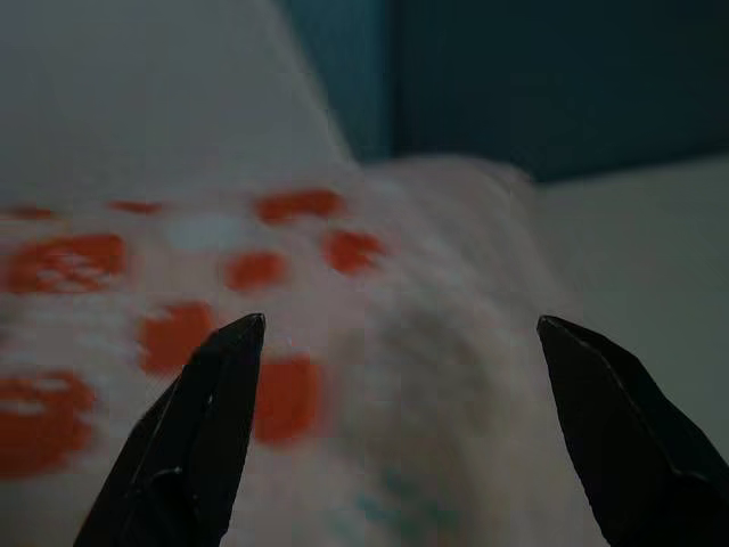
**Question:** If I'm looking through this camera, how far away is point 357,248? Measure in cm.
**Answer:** 36.5

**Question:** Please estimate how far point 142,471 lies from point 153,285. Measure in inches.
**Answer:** 12.5

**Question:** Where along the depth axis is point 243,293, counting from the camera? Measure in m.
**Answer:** 0.352

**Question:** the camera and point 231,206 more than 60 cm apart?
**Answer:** no

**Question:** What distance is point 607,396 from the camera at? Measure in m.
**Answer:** 0.083

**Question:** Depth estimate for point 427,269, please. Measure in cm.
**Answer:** 35.7

